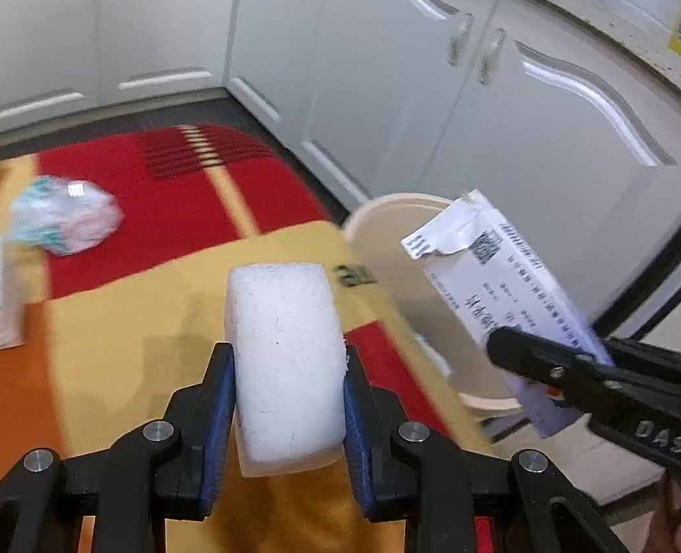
Depth ordering question: the white foam block @ (286, 364) in front of the medicine box @ (498, 291) relative to the camera?
Answer:
Yes.
Tell me which of the crumpled plastic wrapper @ (68, 217) and the cream trash bin @ (388, 220) is more distant from the lens.
Answer:
The cream trash bin.
Tell me if the spot at pixel (317, 492) is nearer to the camera than 4 inches.
Answer:
No.
Am I right that the spot at pixel (605, 222) is closer to the camera than the spot at pixel (163, 91), or not?
Answer:
Yes.
